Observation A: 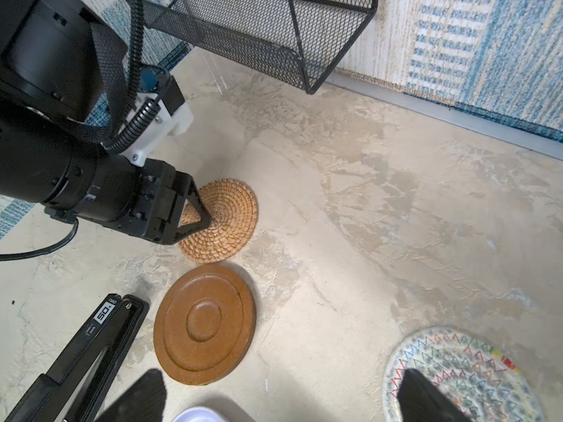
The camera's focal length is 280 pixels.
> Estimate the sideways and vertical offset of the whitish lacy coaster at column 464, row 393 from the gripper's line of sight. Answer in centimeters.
Right: 13.9 cm, down: 10.9 cm.
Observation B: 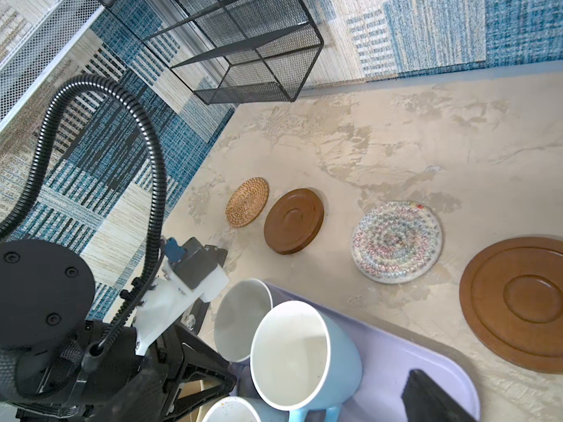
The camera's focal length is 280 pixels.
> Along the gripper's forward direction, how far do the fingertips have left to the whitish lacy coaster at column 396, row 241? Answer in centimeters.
23.1 cm.
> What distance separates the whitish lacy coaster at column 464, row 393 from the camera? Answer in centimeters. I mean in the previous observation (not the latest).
20.8 cm.
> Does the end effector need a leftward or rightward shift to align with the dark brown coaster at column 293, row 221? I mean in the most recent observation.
Right.
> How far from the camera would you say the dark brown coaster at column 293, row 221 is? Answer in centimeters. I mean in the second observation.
45.4 cm.
